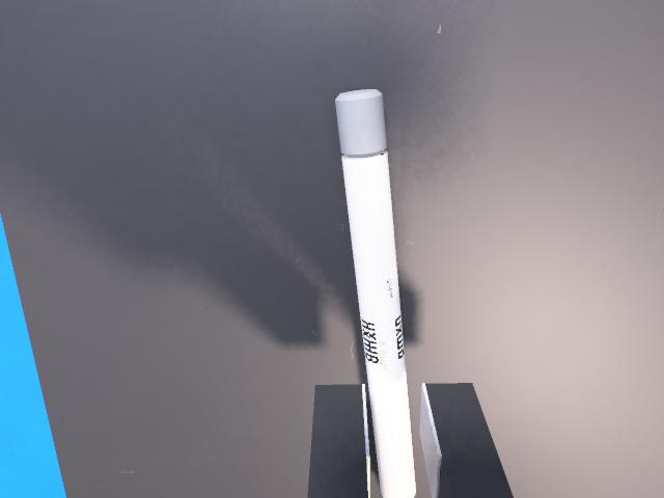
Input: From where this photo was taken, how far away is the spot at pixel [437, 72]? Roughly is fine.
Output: About 11 cm.
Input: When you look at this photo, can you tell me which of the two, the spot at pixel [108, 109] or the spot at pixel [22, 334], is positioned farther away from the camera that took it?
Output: The spot at pixel [22, 334].
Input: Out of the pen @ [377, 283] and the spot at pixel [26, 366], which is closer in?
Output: The pen @ [377, 283].
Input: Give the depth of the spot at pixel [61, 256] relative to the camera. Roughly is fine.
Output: About 13 cm.
